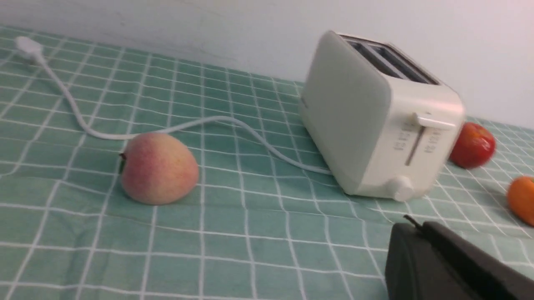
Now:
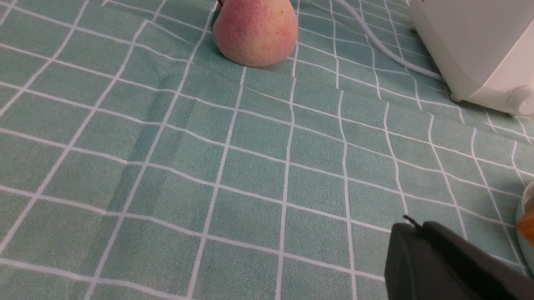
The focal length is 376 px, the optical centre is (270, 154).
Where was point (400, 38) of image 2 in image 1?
[296, 139]
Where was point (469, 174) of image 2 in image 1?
[365, 267]
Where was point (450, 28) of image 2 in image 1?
[331, 135]
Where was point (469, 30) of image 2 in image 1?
[344, 138]
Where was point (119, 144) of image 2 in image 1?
out of view
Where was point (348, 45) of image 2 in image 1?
[250, 158]
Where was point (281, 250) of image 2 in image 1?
out of view
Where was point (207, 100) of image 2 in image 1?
[120, 250]
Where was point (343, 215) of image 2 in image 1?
out of view
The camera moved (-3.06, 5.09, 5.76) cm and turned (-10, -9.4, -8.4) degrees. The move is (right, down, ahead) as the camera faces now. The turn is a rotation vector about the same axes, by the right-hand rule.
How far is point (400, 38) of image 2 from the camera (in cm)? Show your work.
Match in image 1: (296, 139)
Lens distortion: small
With the camera's turn undone = (296, 139) rotated by (10, 9.4, 8.4) degrees = (367, 80)
Disparity in y = 80 - 38 = 42 px
Pixels from centre = 80 - 154 = -74 px
Depth = (focal length * move down - pixels from centre * move ahead) / disparity = (376 * 5.09 - (-74) * 5.76) / 42 = (1913.84 - (-426.24)) / 42 = 2340.08 / 42 = 55.7 cm
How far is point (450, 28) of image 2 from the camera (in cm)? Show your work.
Match in image 1: (331, 135)
Lens distortion: small
With the camera's turn undone = (331, 135) rotated by (10, 9.4, 8.4) degrees = (406, 80)
Disparity in y = 80 - 28 = 52 px
Pixels from centre = 80 - 154 = -74 px
Depth = (focal length * move down - pixels from centre * move ahead) / disparity = (376 * 5.09 - (-74) * 5.76) / 52 = (1913.84 - (-426.24)) / 52 = 2340.08 / 52 = 45.0 cm
